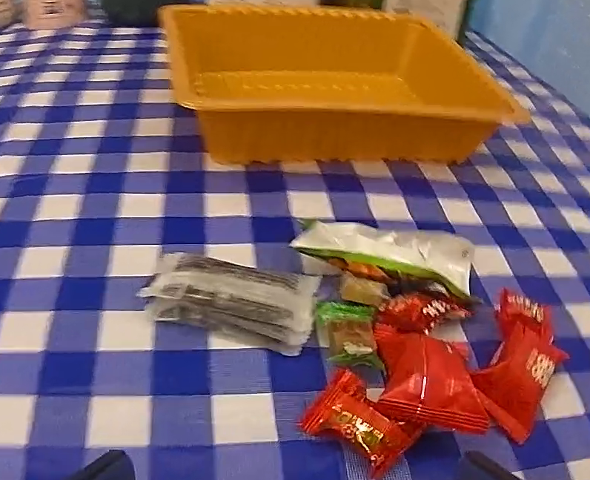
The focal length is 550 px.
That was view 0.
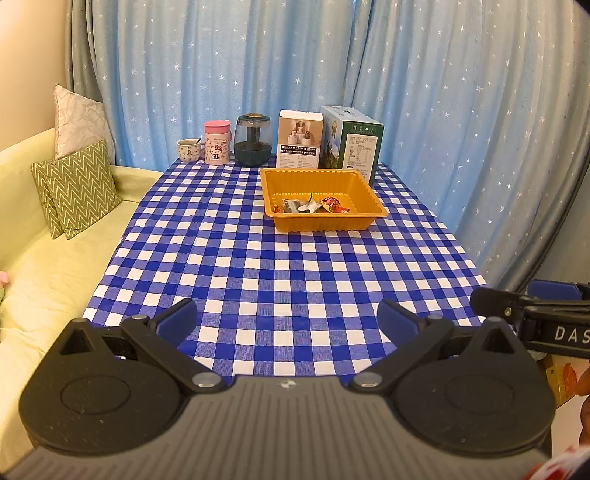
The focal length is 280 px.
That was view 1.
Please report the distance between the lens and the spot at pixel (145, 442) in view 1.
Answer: approximately 0.036 m
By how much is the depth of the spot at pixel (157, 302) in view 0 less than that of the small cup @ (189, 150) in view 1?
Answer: 0.571 m
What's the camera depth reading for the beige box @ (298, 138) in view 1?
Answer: approximately 0.802 m
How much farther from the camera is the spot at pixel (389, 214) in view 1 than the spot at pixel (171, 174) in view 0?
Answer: 0.315 m
